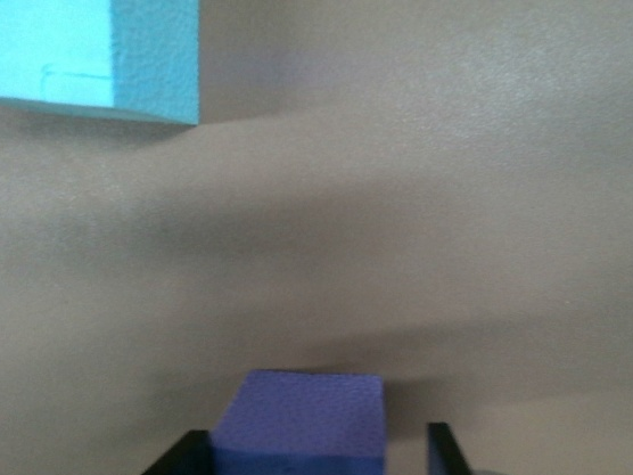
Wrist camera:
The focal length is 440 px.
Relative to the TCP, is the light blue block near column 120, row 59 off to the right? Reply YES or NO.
NO
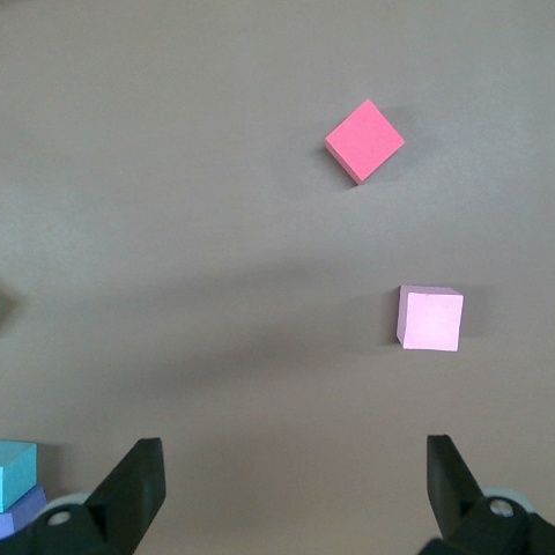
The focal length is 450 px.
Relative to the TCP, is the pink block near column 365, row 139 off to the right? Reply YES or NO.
YES
